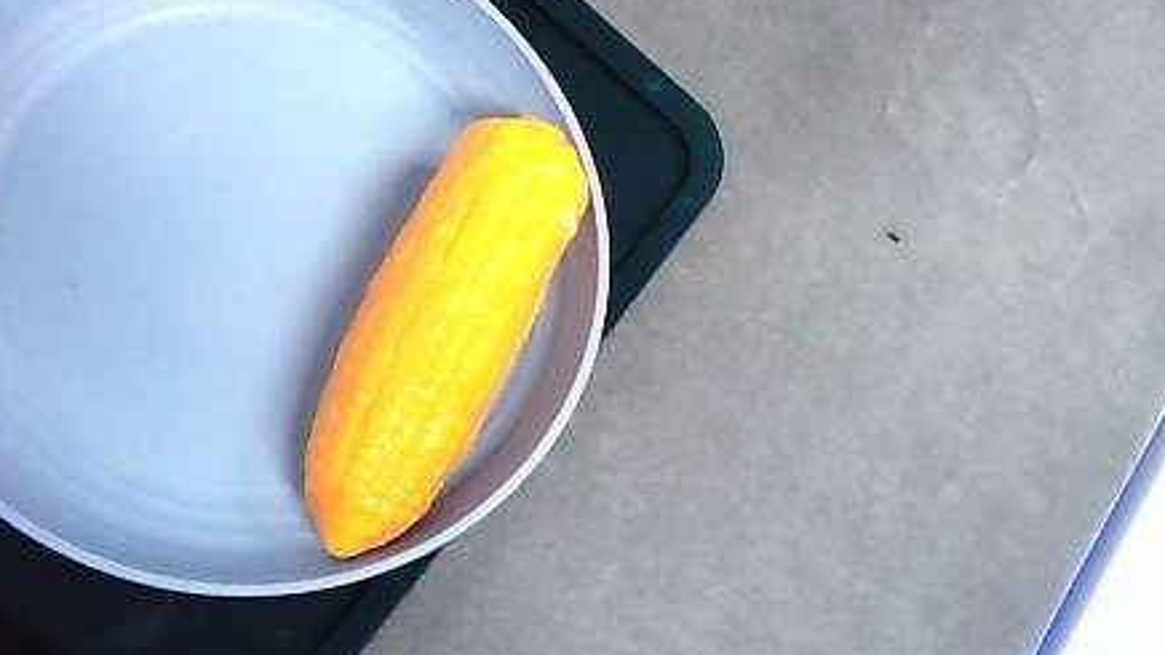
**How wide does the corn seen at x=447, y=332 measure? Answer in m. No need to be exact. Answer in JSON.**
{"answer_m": 0.05}

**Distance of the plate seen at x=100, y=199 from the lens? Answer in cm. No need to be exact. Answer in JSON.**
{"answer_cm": 36}

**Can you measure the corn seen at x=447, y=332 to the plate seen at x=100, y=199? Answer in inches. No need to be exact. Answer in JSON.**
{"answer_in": 5}

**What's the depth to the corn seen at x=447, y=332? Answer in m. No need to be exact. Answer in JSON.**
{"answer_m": 0.34}

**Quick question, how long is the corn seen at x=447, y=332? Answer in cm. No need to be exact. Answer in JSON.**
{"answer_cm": 14}

